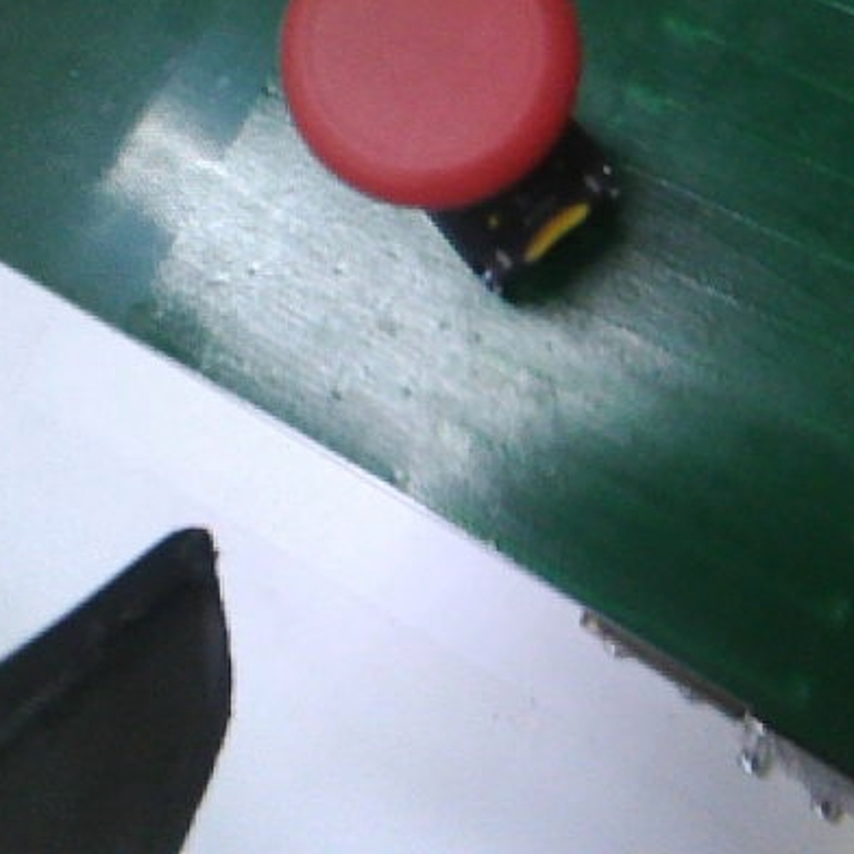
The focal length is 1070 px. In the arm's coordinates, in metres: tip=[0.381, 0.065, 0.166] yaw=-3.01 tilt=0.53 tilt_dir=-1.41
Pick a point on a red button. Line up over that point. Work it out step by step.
Red button: at (430, 27)
Where the gripper would land: (594, 554)
Error right in the picture ~ -0.020 m
Error up in the picture ~ 0.073 m
Picture right, in the arm's axes = (cos(yaw), sin(yaw)) = (cos(-3.01), sin(-3.01)) = (-0.991, -0.131)
Picture up, in the arm's axes = (-sin(yaw), cos(yaw)) = (0.131, -0.991)
Move = error right * picture right + error up * picture up = -0.020 * (-0.991, -0.131) + 0.073 * (0.131, -0.991) = (0.029, -0.070) m
Goal = tip + move = (0.381, 0.065) + (0.029, -0.070) = (0.410, -0.005) m
Length of the move = sqrt(0.029**2 + (-0.070)**2) = 0.076 m
Lined up before moving (within 0.02 m)? 0.076 >= 0.02, so no
